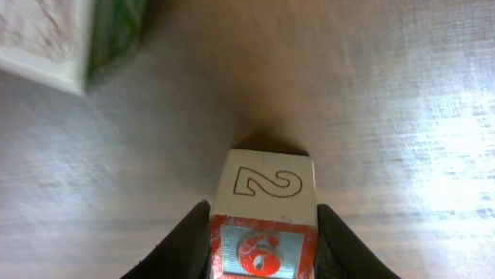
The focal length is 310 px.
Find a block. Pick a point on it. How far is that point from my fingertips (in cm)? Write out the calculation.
Where the fingertips would meet: pixel (260, 220), depth ≈ 9.5 cm
Block: pixel (265, 205), depth ≈ 8.5 cm
Ahead = object depth − fingertip depth = 8.5 − 9.5 = -1.0 cm
Right of the fingertips ≈ 0.1 cm
Down from the fingertips ≈ -0.7 cm
Straight-line distance = √(ahead² + right² + down²) = √((-1.0)² + 0.1² + (-0.7)²) = 1.2 cm
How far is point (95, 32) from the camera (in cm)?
6.4
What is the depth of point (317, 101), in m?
0.098
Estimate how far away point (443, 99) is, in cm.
9.5
